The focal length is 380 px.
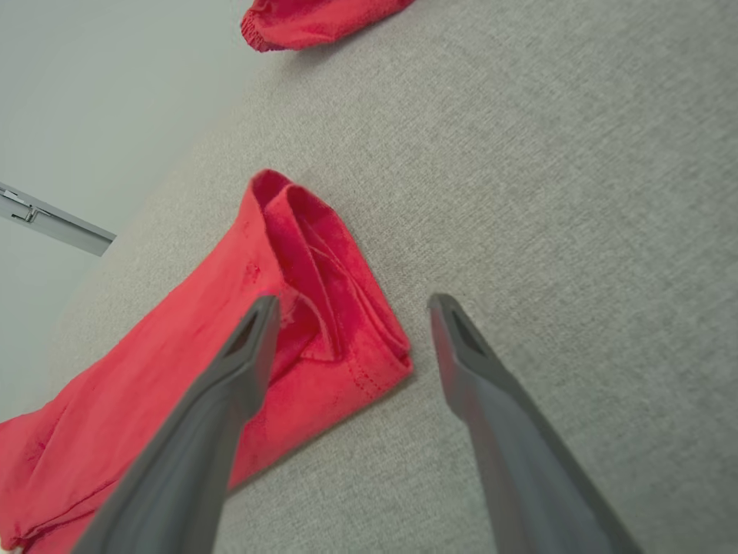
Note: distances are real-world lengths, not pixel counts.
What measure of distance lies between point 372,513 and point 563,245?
0.111 metres

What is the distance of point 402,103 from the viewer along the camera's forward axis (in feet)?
0.590

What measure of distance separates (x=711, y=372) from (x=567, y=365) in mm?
32

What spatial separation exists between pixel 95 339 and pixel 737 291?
0.383 metres

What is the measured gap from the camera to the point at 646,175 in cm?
11.4

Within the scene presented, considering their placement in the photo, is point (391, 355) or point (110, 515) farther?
point (391, 355)

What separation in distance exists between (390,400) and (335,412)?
0.021 metres

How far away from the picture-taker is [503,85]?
0.497 ft

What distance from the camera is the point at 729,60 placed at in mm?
111

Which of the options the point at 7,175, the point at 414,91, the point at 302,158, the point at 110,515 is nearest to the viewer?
the point at 110,515

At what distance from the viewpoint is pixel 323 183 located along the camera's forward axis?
0.191m

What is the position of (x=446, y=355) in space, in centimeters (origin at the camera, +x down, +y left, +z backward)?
(1.8, -1.8, -8.9)

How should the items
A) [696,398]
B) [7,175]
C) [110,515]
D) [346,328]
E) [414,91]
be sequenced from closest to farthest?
[110,515] < [696,398] < [346,328] < [414,91] < [7,175]

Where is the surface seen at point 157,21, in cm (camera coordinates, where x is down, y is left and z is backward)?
(-39.7, 32.6, -55.3)

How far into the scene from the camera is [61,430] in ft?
0.699

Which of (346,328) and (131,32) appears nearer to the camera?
(346,328)

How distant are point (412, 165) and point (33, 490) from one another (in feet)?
0.978

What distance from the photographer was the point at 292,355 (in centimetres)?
14.8

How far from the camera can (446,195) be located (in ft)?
0.487

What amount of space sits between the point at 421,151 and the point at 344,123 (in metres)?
0.059

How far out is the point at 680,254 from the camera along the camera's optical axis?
0.106 m

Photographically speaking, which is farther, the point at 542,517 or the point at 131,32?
the point at 131,32

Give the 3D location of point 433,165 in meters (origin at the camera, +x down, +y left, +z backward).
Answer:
(-0.045, -0.026, -0.156)
